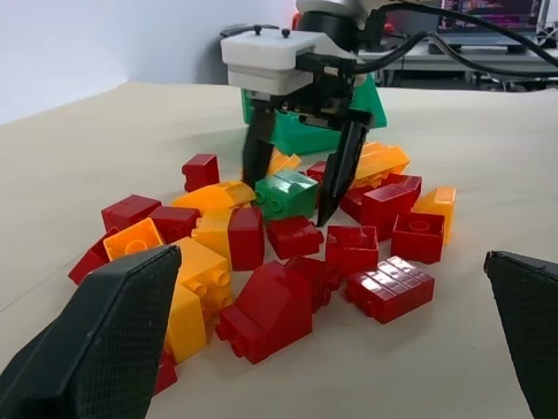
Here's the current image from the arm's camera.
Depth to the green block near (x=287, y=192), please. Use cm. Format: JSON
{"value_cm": 31}
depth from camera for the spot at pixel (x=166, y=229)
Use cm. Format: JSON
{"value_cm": 29}
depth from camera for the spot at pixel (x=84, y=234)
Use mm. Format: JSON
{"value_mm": 349}
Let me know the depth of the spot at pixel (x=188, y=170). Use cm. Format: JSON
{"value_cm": 37}
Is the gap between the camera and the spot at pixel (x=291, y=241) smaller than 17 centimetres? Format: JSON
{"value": false}
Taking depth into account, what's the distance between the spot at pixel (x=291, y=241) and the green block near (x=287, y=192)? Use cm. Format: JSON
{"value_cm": 4}
